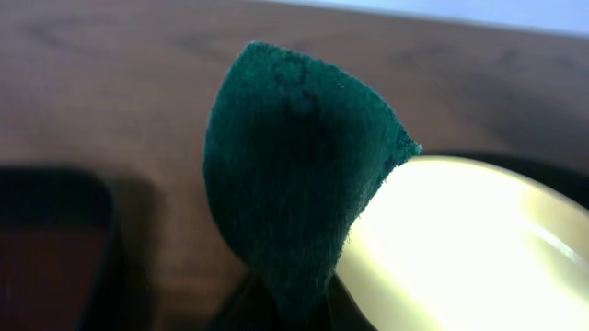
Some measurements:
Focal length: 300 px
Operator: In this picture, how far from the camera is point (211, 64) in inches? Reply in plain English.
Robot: Roughly 9 in.
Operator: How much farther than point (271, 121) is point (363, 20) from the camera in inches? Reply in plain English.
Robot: 11 in more distance.
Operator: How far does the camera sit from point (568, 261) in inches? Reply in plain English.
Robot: That's 6 in.
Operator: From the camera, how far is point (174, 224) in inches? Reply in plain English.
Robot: Estimated at 6 in.
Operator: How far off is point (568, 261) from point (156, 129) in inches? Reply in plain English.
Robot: Best guess: 10 in.
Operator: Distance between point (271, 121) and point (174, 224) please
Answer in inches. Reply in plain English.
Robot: I'd say 4 in.
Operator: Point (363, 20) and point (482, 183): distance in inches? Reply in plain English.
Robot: Close to 10 in.
